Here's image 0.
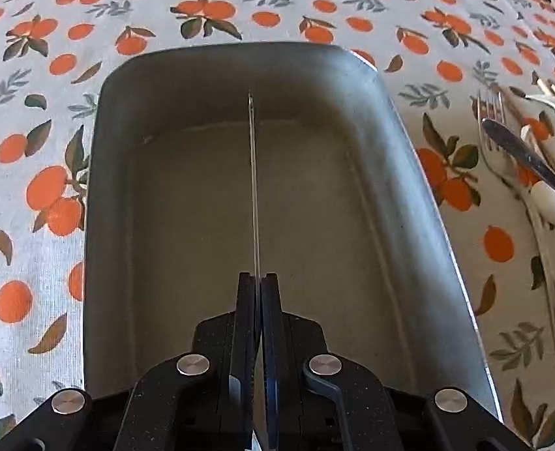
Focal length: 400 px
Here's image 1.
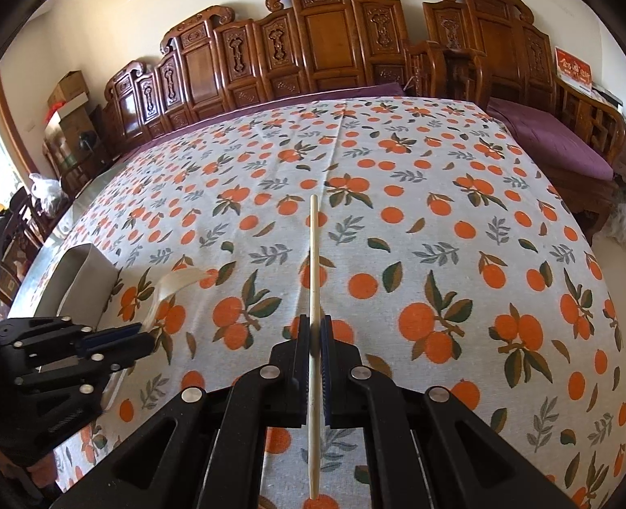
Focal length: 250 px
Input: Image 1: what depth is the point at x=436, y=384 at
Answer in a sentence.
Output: That's 119 mm.
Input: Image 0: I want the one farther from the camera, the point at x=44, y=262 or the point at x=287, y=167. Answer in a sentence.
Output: The point at x=287, y=167 is the farther one.
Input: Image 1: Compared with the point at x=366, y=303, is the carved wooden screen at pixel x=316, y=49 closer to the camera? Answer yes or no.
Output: No.
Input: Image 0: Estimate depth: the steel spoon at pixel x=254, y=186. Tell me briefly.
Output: Estimated at 192 mm.
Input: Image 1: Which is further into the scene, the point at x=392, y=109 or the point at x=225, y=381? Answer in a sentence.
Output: The point at x=392, y=109 is more distant.
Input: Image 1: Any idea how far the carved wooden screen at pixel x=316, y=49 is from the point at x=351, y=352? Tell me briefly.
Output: Looks like 1243 mm.
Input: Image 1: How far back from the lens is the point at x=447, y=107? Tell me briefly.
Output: Roughly 381 mm.
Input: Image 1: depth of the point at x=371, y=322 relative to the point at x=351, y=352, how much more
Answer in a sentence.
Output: The gap is 60 mm.
